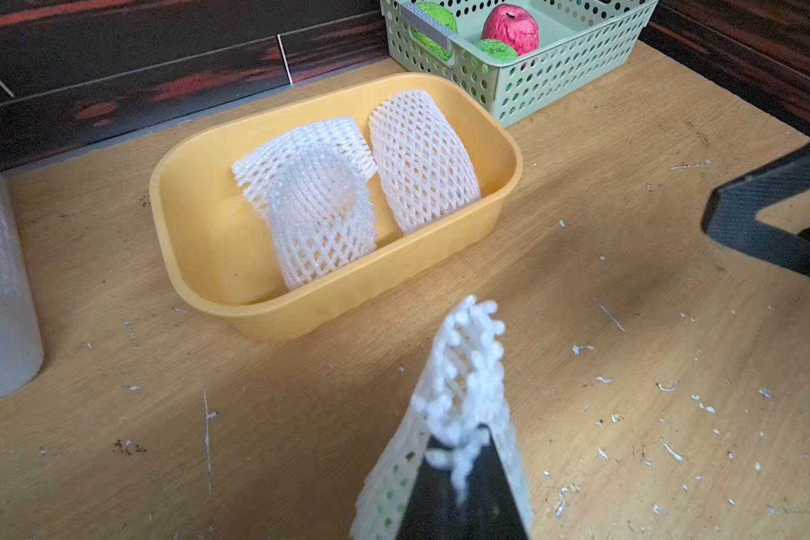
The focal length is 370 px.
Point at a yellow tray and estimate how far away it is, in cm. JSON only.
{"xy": [215, 236], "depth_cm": 28.9}
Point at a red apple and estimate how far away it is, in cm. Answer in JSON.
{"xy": [511, 25], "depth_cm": 39.3}
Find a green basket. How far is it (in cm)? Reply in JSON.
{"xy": [576, 14], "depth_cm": 52.0}
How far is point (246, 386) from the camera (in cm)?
23.1
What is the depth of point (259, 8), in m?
0.371
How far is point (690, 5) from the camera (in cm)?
52.2
